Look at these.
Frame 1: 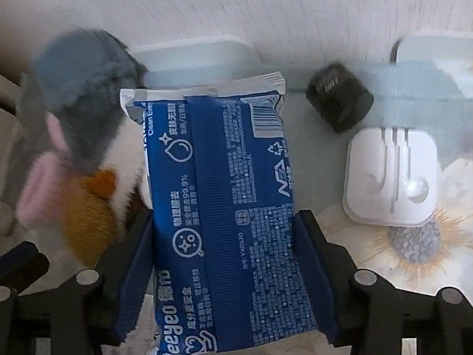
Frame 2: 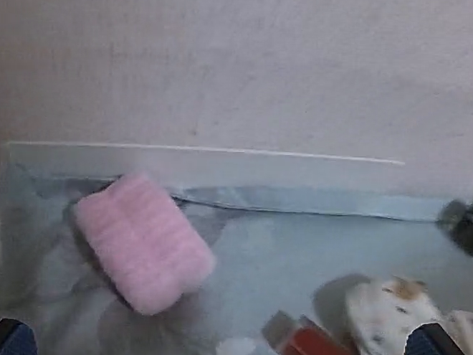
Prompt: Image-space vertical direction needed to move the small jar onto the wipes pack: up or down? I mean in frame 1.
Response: down

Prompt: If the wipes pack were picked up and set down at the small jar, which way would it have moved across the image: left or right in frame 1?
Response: right

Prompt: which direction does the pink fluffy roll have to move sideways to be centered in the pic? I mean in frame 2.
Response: right

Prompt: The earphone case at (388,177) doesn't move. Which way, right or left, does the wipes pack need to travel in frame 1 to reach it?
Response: right

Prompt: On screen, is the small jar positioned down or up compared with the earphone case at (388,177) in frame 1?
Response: up

